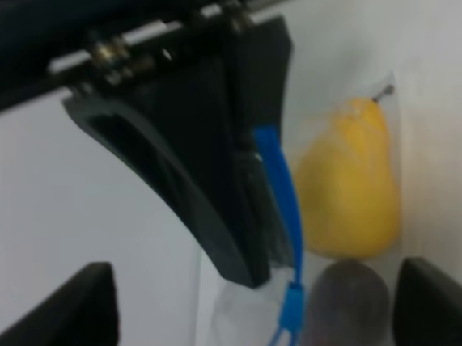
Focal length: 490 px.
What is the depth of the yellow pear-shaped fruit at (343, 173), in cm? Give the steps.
Real span ≈ 7.6 cm
Endpoints: (334, 114), (358, 257)
Span in pixels = √((358 - 334)² + (257 - 114)²) = 145 px
Distance = focal length × real span / span in pixels = 490 × 7.6 / 145 = 25.7 cm
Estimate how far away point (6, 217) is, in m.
0.345
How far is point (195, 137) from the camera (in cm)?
11.9
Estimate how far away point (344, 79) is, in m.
0.317
